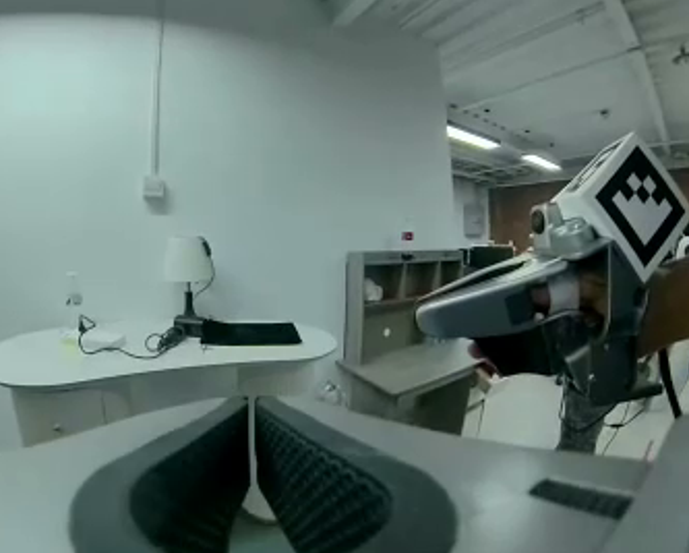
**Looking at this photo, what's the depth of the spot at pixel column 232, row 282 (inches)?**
Approximately 53.3 in.

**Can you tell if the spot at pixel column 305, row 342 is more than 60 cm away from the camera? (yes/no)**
yes

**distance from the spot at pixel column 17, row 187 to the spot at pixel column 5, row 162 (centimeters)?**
I get 12.4 cm.

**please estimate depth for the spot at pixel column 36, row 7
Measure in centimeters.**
Roughly 62.5 cm from the viewpoint.

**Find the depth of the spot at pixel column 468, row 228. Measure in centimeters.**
Estimated at 613.5 cm.

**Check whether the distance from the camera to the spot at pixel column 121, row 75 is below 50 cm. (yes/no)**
no

